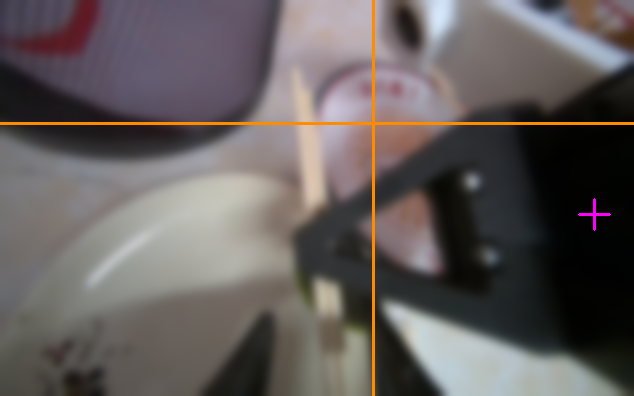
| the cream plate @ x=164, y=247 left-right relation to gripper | left |
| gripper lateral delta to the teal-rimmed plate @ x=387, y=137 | right: 6.1 cm |
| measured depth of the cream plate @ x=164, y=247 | 11.2 cm |
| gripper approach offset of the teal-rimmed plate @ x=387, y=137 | 14.0 cm |
